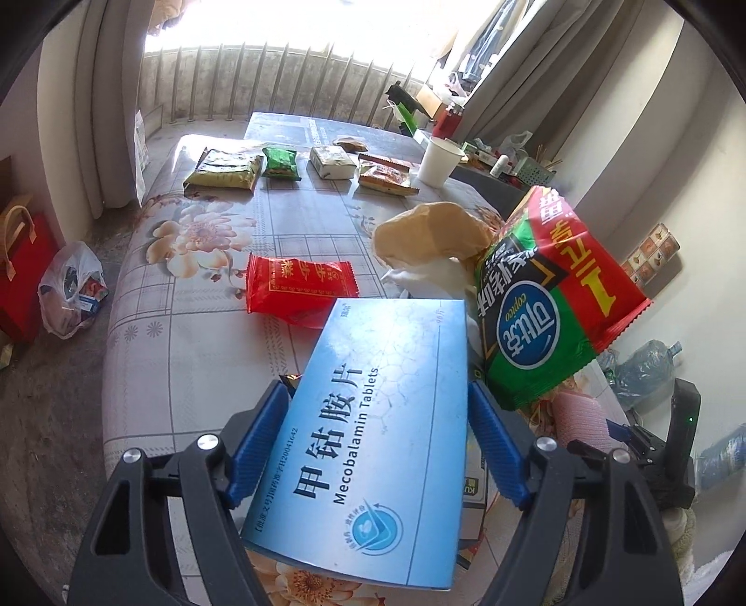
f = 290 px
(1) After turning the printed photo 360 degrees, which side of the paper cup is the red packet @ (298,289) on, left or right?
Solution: left
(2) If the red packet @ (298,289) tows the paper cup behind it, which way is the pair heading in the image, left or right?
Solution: left
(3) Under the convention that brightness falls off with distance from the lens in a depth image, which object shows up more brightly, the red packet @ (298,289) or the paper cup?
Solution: the red packet
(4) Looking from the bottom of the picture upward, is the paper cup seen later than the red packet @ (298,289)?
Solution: yes
